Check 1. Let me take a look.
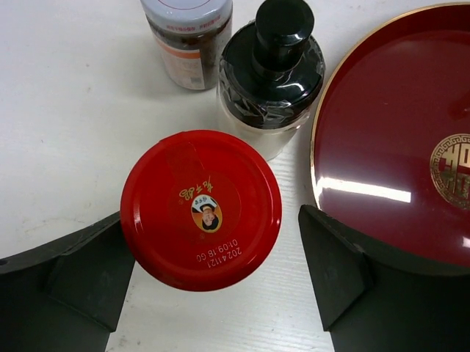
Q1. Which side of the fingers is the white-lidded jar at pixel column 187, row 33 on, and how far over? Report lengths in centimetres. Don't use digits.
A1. Left: two centimetres

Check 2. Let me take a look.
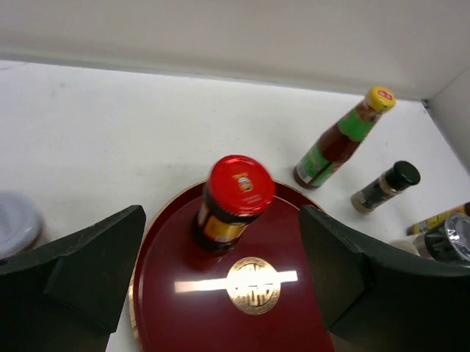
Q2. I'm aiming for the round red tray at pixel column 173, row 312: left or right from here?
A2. Left

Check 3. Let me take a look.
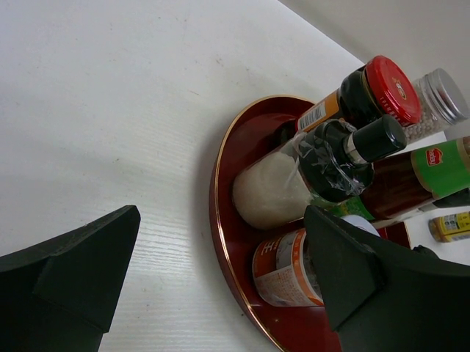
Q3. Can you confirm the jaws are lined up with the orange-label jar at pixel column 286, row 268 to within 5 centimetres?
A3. No

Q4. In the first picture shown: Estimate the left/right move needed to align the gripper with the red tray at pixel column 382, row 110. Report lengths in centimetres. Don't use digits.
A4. Right: fifteen centimetres

